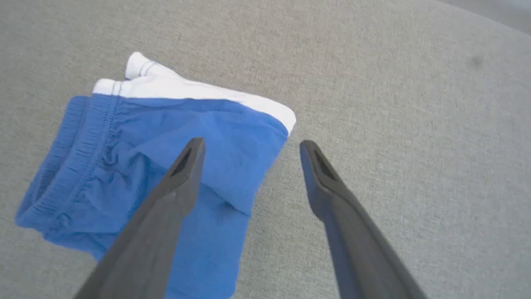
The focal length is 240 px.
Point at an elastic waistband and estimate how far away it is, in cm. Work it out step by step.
Position in the image: (84, 131)
Edge pixels: (37, 229), (100, 95)
Span in pixels = √((100 - 37)² + (229 - 95)²) = 148 px
Real span ≈ 9.7 cm
Distance from the camera = focal length · real span / span in pixels = 240 · 9.7 / 148 = 15.7 cm
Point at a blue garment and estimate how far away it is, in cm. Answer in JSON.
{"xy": [125, 132], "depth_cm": 17.4}
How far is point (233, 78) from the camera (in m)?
0.223
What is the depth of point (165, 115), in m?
0.178
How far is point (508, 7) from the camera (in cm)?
74.2
